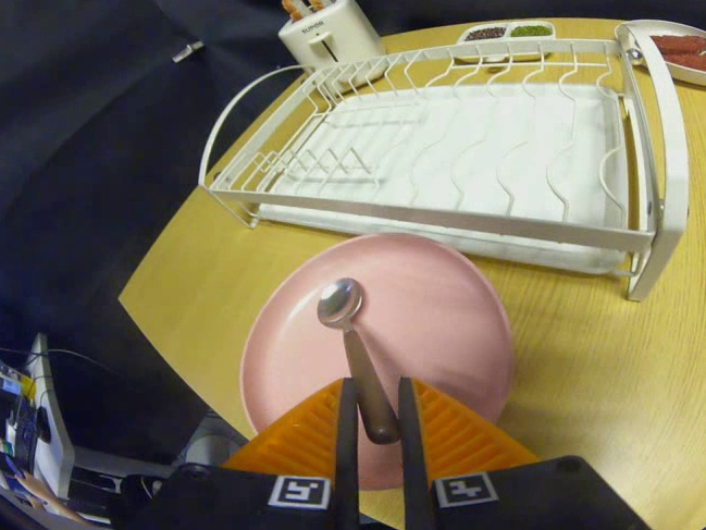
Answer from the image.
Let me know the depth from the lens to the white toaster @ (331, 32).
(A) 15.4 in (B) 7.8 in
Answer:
(A)
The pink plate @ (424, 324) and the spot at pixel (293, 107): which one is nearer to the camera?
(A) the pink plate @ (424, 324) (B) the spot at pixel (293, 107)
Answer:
(A)
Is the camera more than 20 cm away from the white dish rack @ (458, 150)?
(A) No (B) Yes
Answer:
(B)
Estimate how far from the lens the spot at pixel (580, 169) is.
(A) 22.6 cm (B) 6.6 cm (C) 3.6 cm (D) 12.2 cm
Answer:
(A)
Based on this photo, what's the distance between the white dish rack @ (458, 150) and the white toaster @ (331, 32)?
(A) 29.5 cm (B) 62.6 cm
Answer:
(A)
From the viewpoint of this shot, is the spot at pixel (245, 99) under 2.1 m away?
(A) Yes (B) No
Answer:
(A)
